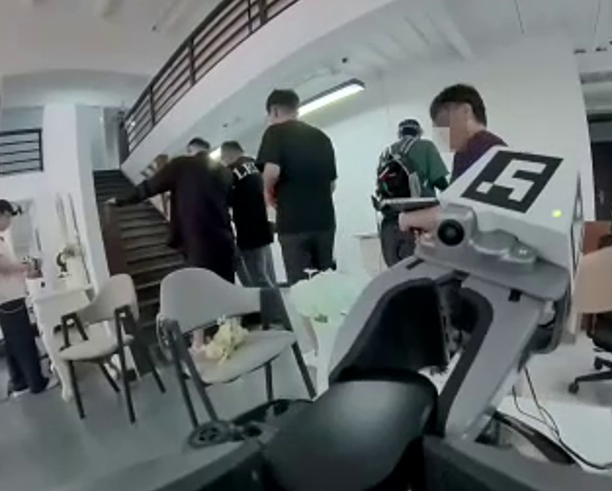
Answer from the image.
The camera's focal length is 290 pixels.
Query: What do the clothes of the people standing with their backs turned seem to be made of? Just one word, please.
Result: Fabric
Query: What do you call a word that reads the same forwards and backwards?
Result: It's called a palindrome.
Query: Depth reading at the surface at column 419, row 69 (m)? Format: JSON
Result: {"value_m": 2.81}
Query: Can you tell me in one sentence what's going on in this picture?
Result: Several people are standing around a bright indoor space with a staircase and chairs, seen past a grey and black gripper device with a black-and-white square marker on it.
